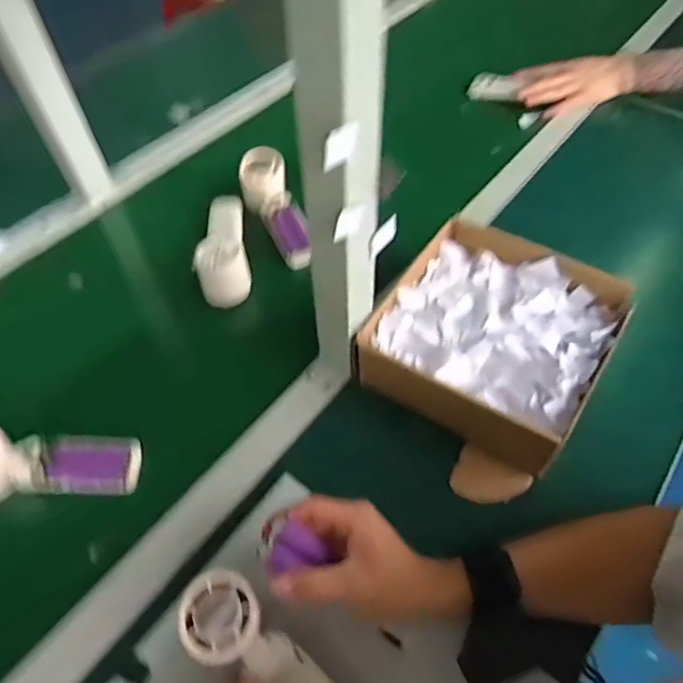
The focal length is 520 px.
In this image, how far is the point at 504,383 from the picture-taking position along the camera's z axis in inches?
18.64

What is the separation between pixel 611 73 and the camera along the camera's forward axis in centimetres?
82.6

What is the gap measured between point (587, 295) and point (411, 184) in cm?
38.2

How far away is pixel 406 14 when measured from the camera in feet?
3.849

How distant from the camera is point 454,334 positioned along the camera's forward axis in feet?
1.638

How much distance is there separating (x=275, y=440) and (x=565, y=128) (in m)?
0.695

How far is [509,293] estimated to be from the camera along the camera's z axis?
53.5 centimetres

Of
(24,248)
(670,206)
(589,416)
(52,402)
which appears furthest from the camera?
(589,416)

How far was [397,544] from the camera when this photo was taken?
385 millimetres

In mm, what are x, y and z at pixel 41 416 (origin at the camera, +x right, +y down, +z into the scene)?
(-437, 109, 760)

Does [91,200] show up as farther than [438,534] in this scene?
Yes

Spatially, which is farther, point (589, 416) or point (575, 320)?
point (589, 416)

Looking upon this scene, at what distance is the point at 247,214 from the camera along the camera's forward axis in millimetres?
687

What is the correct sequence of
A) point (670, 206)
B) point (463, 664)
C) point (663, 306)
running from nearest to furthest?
1. point (463, 664)
2. point (670, 206)
3. point (663, 306)

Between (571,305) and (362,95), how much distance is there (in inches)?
13.41

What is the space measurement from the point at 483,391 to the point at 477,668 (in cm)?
21.5

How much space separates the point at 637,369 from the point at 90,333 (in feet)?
3.635

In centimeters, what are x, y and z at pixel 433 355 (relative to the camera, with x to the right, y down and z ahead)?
(8.7, 1.4, 49.2)

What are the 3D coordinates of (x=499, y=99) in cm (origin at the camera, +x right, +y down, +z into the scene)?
(25.1, -38.4, 82.6)

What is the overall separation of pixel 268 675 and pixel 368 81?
1.300 ft

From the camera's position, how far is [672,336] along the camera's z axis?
108.2 cm

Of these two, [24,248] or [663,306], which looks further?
[663,306]

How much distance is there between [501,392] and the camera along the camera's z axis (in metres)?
0.467
